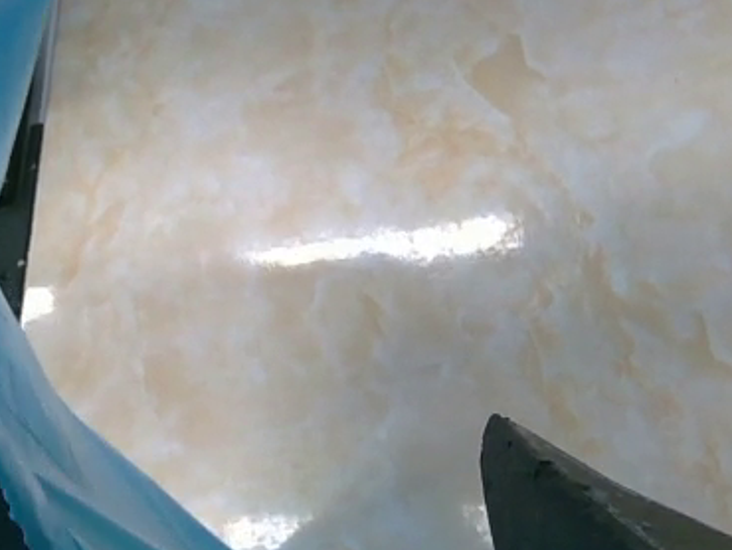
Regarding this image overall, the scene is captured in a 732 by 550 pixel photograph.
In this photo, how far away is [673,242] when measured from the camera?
0.315 metres

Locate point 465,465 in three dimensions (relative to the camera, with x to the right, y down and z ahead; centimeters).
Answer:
(3.8, 7.4, 30.0)

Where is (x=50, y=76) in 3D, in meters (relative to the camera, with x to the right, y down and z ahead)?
(-0.177, -0.112, 0.429)

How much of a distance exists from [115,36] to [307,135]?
0.458ft

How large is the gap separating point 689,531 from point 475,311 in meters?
0.227

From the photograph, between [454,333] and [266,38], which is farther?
[266,38]

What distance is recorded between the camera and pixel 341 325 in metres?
0.334

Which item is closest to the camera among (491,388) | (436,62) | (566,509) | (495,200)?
(566,509)

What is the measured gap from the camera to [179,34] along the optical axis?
41.7cm

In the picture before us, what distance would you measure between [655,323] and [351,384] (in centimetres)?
12.1

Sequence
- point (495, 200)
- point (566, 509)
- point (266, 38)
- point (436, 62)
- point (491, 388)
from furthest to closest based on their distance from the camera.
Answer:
point (266, 38)
point (436, 62)
point (495, 200)
point (491, 388)
point (566, 509)

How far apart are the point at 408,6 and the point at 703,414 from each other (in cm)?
22.9

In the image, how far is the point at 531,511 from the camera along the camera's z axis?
0.120 metres

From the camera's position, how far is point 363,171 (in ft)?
1.180

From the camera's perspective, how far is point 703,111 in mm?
332

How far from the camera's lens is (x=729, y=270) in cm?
30.6

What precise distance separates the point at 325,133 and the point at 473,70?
73 millimetres

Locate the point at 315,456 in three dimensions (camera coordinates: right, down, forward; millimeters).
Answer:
(-21, 75, 315)

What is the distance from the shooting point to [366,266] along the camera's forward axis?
1.119 feet

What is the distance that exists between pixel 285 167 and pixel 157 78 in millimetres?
98

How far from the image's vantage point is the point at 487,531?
0.948ft

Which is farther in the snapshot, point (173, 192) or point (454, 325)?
point (173, 192)

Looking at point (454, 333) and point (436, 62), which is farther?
point (436, 62)
